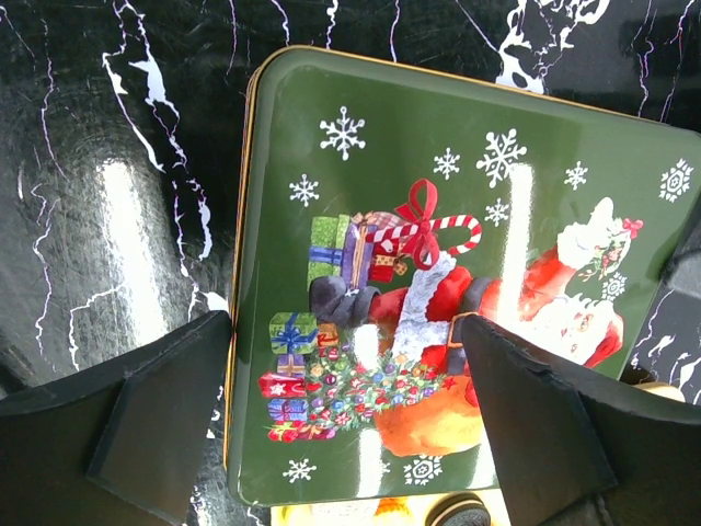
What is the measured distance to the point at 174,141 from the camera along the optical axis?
167 millimetres

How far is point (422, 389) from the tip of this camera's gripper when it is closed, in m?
0.039

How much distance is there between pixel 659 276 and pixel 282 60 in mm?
169

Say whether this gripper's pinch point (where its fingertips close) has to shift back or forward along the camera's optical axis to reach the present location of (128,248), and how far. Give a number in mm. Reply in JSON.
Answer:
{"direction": "forward", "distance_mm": 28}

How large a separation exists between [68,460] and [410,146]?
0.108 m

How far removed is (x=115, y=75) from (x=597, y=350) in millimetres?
217

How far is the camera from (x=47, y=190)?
0.161 m

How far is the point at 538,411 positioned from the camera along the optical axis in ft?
0.301

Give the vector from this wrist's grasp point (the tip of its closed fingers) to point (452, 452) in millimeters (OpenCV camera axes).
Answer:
(42, 55, 22)

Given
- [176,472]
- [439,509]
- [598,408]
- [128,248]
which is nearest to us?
[598,408]

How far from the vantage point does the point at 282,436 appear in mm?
148

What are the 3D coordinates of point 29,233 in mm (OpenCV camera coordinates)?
(-126, -13, 165)

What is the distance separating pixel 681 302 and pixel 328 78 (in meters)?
0.304

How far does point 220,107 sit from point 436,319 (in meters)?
0.116

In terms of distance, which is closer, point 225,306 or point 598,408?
point 598,408

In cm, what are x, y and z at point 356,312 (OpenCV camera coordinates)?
(0.1, 1.5, 14.0)

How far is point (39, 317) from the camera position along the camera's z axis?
17.7 cm

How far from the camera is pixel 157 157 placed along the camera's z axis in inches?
6.60

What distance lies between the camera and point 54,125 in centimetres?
15.4

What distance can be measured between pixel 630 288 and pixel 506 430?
10.1 cm

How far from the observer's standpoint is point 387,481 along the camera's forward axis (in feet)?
0.548

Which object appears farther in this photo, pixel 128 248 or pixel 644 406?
pixel 128 248

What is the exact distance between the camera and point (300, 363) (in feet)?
0.462

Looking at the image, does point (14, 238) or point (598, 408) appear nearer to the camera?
point (598, 408)

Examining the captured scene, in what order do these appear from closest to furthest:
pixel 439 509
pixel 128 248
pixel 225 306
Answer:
1. pixel 128 248
2. pixel 225 306
3. pixel 439 509

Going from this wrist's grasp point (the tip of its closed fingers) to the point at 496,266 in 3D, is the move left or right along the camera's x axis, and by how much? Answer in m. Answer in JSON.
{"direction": "right", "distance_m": 0.052}

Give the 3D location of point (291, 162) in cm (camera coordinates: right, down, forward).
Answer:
(-1.7, -2.9, 11.9)
